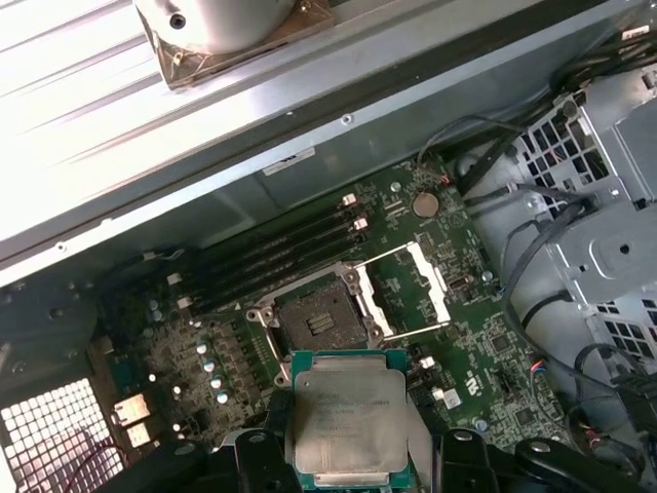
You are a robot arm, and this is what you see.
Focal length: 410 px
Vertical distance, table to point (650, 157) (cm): 10
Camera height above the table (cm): 34
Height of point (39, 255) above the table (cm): 17
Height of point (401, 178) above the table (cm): 2
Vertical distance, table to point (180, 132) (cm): 0
